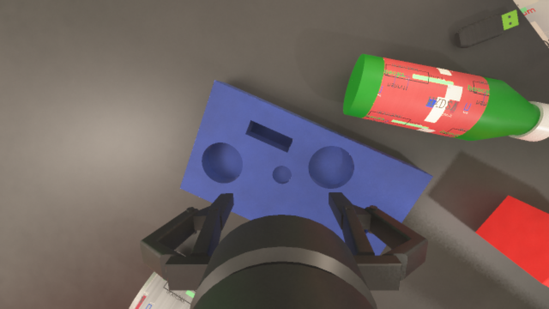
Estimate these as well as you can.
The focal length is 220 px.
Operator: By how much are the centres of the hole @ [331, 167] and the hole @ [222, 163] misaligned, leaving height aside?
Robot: roughly 10.7 centimeters
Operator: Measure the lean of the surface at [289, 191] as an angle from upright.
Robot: roughly 90°
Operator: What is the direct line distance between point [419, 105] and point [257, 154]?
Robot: roughly 13.8 centimeters
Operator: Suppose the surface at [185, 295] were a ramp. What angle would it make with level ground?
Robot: roughly 58°
